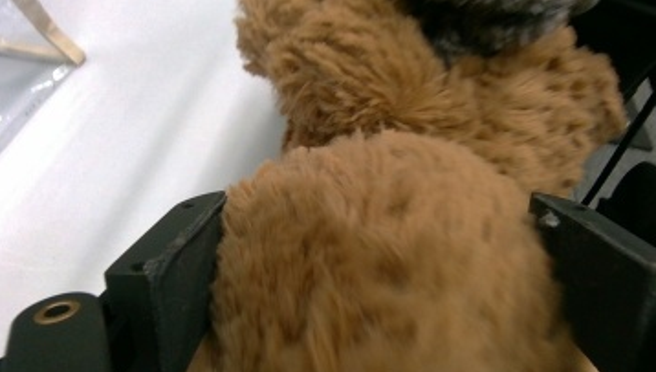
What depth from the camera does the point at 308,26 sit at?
125mm

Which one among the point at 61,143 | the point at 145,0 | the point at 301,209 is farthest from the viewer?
the point at 145,0

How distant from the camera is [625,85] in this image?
0.375 metres

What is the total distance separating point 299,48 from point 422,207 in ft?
0.221

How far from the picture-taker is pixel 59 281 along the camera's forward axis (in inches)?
7.29

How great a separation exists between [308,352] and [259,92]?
0.724 feet

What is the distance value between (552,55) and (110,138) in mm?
229

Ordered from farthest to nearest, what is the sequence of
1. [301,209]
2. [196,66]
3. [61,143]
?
[196,66] → [61,143] → [301,209]

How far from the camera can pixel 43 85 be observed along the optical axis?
25.4 cm

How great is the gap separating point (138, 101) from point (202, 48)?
64 mm

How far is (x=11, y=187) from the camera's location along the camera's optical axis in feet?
0.692

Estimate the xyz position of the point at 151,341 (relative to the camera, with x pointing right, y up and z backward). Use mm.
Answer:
(-29, -26, -66)

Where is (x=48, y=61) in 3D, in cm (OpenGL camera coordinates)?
(-18.3, 8.2, -26.6)

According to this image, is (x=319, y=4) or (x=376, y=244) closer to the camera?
(x=376, y=244)

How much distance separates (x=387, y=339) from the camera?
0.070 metres

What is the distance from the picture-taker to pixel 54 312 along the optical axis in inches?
2.49

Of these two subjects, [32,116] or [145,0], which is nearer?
[32,116]

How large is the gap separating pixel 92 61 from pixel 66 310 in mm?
259

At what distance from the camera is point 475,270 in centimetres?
7.8

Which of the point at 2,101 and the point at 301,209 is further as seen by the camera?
the point at 2,101

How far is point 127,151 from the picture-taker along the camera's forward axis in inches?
9.08

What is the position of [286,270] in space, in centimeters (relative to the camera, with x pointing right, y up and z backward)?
(-0.8, -1.7, -8.0)
